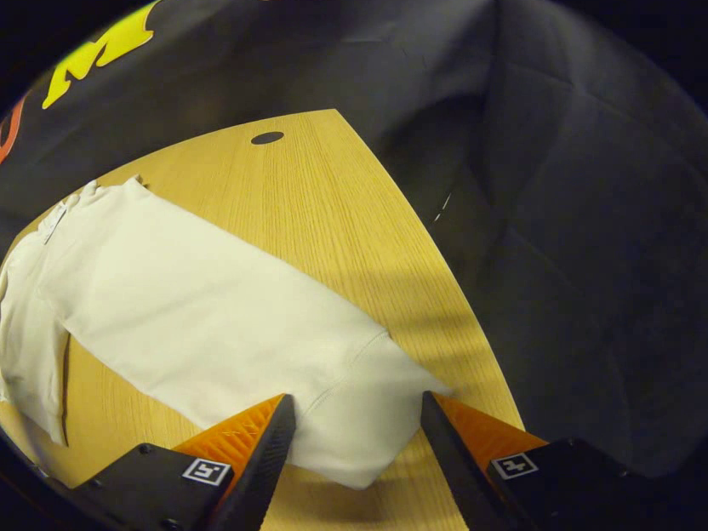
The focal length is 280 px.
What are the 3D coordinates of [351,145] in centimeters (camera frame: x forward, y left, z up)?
(35.3, 0.4, 19.2)

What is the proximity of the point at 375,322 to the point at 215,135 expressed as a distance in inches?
20.59

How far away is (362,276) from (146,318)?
176 mm

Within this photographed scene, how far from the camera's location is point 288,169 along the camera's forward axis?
1.006 feet

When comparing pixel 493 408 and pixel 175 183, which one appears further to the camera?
pixel 175 183

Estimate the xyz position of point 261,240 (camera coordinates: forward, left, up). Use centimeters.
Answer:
(22.3, 7.8, 2.5)

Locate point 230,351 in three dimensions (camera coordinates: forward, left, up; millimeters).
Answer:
(155, 79, -61)

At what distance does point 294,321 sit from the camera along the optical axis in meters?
0.170

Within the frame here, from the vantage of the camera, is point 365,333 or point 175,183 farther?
point 175,183

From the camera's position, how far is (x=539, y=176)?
38.7 centimetres

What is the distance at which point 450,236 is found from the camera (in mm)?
762

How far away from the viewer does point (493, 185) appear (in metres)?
0.527

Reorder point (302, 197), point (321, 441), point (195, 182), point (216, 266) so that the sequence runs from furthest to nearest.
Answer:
point (195, 182) > point (302, 197) > point (216, 266) > point (321, 441)

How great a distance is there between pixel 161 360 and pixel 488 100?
728mm

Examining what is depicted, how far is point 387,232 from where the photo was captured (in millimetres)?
226

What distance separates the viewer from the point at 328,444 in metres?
0.118

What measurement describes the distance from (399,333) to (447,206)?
69.3 cm

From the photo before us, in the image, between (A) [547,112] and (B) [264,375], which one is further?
(A) [547,112]

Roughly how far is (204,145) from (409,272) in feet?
1.529

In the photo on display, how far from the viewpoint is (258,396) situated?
0.136 m

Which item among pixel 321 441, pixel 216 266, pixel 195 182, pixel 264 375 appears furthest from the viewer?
pixel 195 182

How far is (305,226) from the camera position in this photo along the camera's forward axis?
233 millimetres

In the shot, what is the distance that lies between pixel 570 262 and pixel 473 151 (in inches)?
15.35
